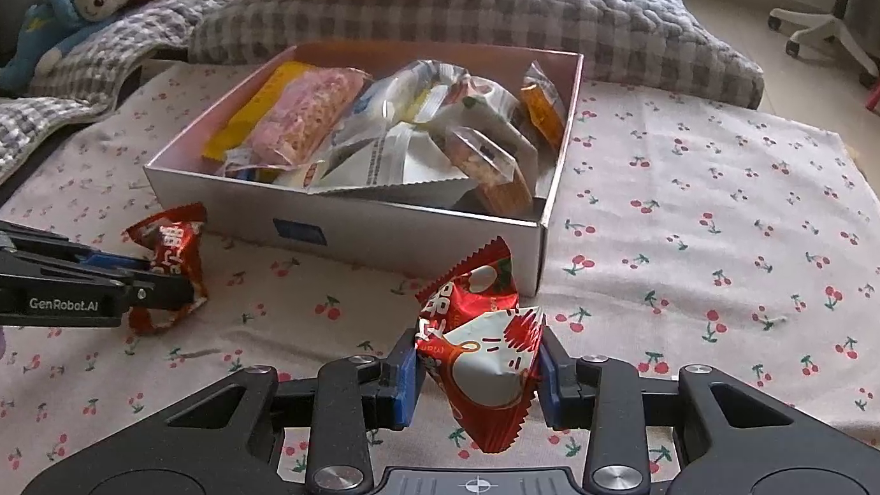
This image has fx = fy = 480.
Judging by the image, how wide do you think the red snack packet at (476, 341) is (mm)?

33

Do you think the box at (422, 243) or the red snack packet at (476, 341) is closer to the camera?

red snack packet

